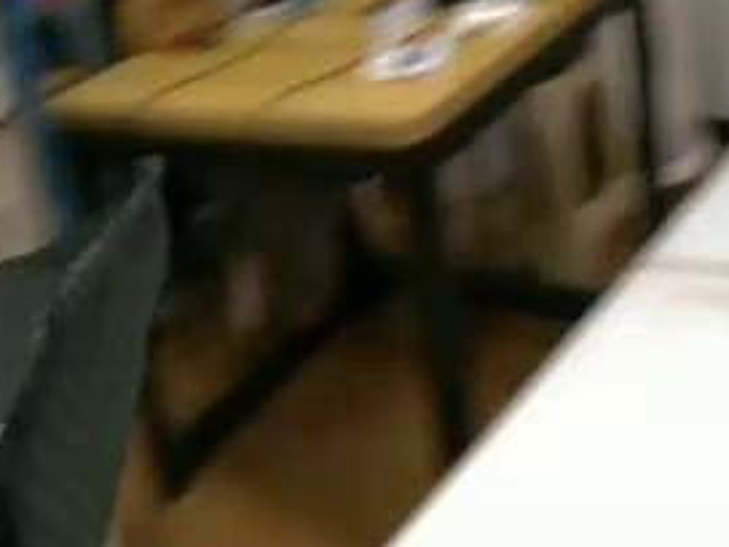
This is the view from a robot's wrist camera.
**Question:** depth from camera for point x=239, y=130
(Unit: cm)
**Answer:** 136.2

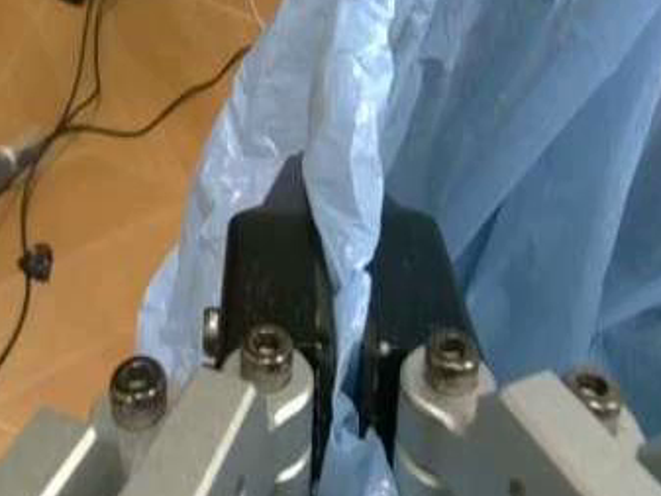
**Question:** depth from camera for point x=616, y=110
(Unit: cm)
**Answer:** 16.9

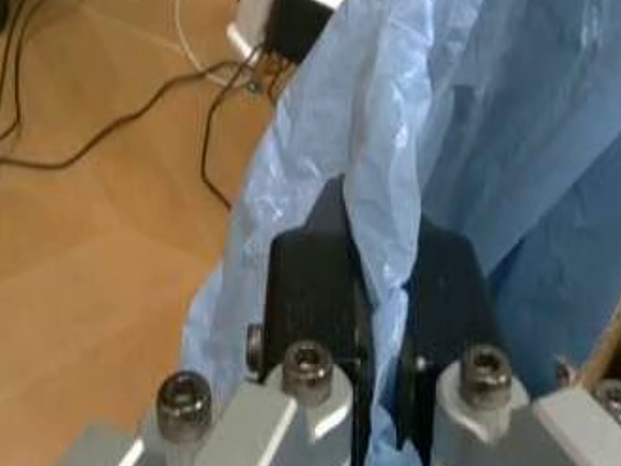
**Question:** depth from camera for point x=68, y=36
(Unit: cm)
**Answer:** 124.3

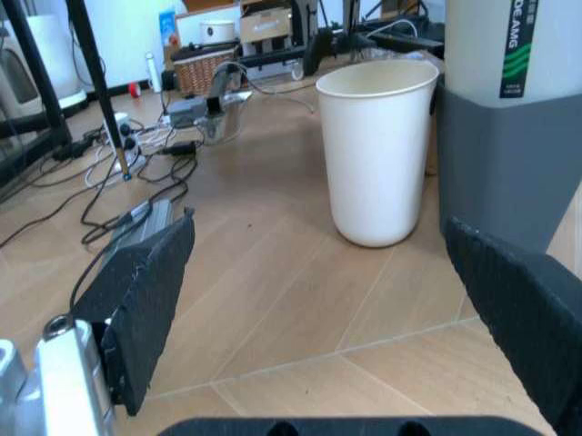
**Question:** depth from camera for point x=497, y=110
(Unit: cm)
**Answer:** 40.2

